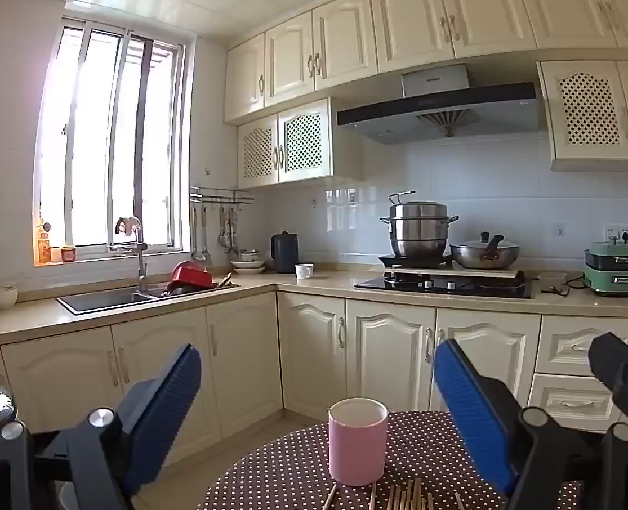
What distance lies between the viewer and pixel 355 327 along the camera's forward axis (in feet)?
4.871

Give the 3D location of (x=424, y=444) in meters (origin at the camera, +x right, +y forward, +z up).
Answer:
(0.185, 0.501, -0.319)

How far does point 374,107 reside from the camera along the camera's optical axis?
1.425 meters

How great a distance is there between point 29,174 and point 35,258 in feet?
1.309

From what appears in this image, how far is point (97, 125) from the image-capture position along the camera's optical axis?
1557mm

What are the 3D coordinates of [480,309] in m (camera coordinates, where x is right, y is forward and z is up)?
(0.602, 1.147, -0.198)

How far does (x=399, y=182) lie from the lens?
6.274 ft

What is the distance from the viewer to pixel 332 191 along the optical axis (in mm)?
2200

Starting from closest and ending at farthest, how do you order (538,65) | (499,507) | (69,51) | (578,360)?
(499,507) → (578,360) → (538,65) → (69,51)

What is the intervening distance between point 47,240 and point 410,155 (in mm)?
1972

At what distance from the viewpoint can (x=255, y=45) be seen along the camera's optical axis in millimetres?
1938

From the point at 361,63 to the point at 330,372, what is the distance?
1.515 m

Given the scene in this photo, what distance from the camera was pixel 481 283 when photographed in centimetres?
131.9

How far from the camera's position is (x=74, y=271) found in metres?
1.427

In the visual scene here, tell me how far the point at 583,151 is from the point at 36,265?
8.084ft

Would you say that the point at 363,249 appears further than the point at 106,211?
Yes

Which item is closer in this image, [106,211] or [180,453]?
[180,453]

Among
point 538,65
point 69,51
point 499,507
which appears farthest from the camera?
point 69,51

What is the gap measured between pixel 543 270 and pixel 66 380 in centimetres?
207.8

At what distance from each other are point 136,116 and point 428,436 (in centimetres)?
208.9

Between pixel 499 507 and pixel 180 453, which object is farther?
pixel 180 453

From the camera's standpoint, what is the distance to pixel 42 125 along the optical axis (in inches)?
48.97

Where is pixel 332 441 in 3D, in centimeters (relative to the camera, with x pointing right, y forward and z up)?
(2.6, 43.2, -25.9)
